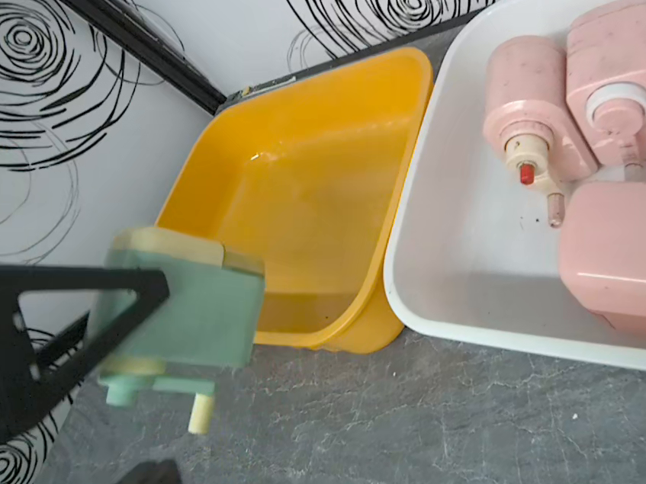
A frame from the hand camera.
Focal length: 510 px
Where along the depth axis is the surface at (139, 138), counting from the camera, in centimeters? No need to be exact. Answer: The estimated depth of the surface at (139, 138) from the camera is 85 centimeters.
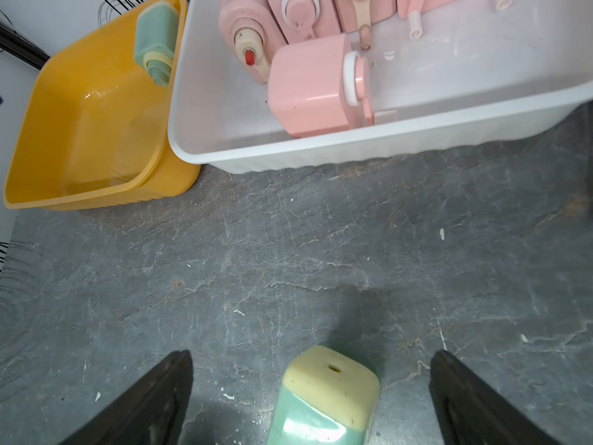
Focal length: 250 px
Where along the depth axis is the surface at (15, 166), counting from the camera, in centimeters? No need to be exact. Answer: The estimated depth of the surface at (15, 166) from the camera is 41 centimeters.
